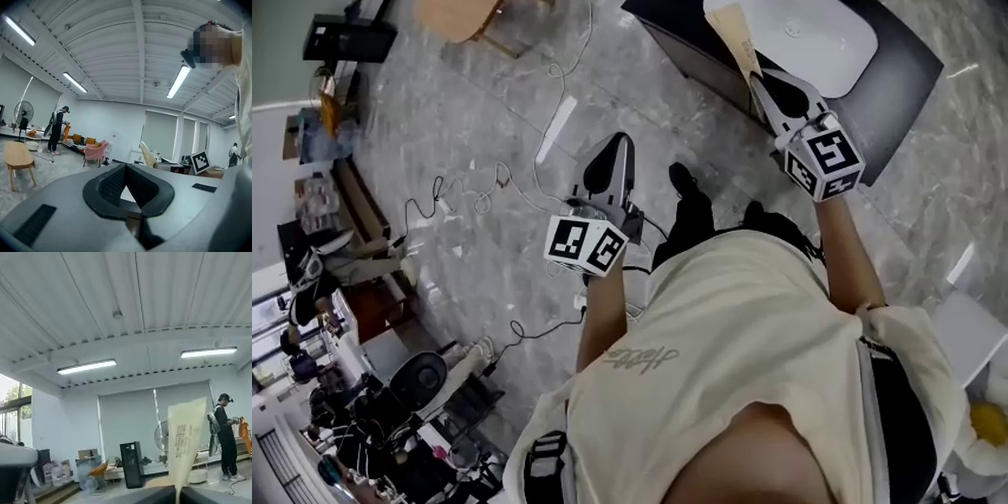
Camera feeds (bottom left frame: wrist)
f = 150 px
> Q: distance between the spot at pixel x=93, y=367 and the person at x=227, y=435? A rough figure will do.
Roughly 2.9m.
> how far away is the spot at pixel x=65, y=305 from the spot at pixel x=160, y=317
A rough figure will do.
Roughly 1.4m.
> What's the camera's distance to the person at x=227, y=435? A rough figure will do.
Roughly 2.3m.
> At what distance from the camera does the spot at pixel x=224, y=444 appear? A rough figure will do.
Roughly 2.2m.
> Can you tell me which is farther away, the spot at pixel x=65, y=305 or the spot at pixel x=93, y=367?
The spot at pixel x=93, y=367.
